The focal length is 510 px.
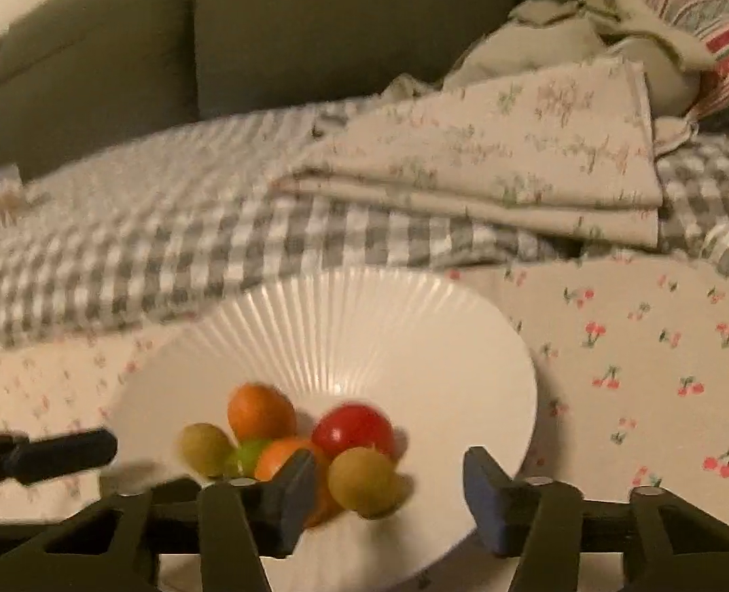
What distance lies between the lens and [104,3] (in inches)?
32.92

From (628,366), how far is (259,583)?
0.755ft

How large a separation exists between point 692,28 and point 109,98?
3.144ft

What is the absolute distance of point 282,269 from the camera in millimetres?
364

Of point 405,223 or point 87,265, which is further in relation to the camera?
point 87,265

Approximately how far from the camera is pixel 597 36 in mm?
499

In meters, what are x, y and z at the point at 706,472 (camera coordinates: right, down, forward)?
(0.146, 0.073, 0.170)

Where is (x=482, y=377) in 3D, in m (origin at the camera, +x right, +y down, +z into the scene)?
(0.055, 0.038, 0.230)

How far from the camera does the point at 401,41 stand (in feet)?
2.37

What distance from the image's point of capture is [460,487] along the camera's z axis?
0.604 ft

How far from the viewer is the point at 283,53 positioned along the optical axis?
2.552 ft

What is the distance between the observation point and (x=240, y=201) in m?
0.42

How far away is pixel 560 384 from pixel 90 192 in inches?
23.67

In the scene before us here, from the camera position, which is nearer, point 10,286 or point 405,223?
point 405,223

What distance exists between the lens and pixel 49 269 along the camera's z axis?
42.4cm

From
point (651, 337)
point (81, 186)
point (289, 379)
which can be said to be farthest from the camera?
point (81, 186)

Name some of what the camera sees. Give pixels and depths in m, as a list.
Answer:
- brownish fruit (365,481): 0.184 m

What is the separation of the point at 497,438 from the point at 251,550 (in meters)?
0.14
